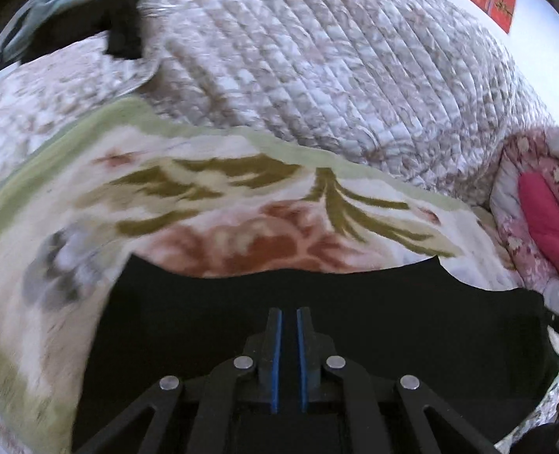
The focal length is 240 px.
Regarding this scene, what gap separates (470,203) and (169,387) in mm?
728

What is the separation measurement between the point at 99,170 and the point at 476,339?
1.545ft

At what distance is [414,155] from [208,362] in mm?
509

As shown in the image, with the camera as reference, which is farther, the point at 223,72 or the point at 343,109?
the point at 343,109

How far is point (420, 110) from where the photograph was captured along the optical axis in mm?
379

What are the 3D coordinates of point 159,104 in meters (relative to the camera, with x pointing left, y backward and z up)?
(0.235, -0.388, 0.247)

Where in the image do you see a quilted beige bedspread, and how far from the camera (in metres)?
(350,73), 0.377 metres

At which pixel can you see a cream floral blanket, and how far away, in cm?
[221,202], 26.5 cm

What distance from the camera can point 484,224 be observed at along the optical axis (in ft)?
1.350

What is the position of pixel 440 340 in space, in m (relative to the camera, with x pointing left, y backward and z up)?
(-0.155, -0.173, -0.105)

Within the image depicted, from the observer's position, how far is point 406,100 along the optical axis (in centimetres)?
38.0

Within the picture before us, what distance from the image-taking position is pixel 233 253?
0.724 feet

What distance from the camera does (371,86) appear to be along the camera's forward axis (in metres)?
0.385

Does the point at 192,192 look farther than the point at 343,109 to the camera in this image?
No

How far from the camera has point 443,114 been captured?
0.368 meters

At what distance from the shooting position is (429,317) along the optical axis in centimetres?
18.9

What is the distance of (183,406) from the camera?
0.183 ft

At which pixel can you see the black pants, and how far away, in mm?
(369,310), 184 mm

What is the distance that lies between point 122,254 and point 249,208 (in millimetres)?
149

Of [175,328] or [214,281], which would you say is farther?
[214,281]
